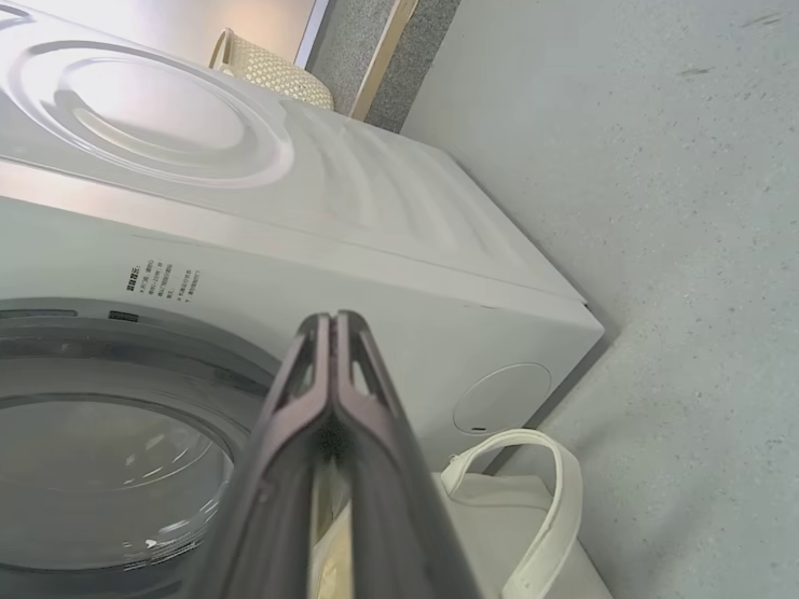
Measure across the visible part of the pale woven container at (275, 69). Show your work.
True size ≈ 24.1 cm
Endpoints: (215, 46), (328, 89)
Size in pixels = √((328 − 215)² + (89 − 46)²) = 121 px
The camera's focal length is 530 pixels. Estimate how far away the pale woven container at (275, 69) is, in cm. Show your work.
Distance = focal length × true size / size in pixels = 530 × 24.1 / 121 = 105.6 cm
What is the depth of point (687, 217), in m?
0.530
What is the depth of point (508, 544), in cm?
46.2
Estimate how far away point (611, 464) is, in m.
0.539
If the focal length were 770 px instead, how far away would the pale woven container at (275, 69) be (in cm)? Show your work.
Distance = focal length × true size / size in pixels = 770 × 24.1 / 121 = 153.4 cm
